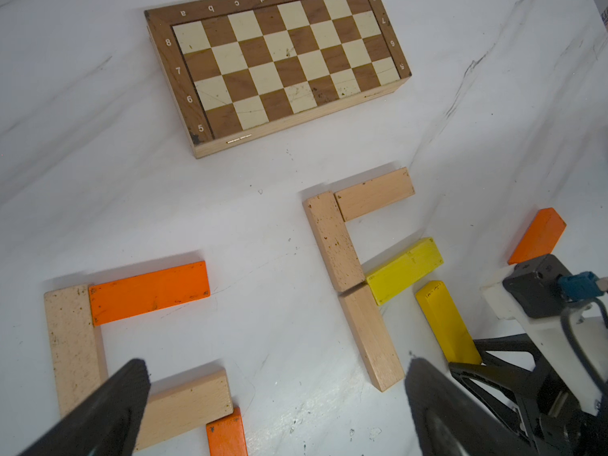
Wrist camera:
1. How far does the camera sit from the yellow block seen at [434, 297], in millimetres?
approximately 276 millimetres
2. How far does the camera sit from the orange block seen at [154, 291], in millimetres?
approximately 221 millimetres
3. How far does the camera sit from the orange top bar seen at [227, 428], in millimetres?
approximately 219 millimetres
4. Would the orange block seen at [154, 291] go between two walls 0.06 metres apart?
yes
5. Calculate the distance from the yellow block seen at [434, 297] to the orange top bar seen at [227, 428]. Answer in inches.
approximately 8.8 inches
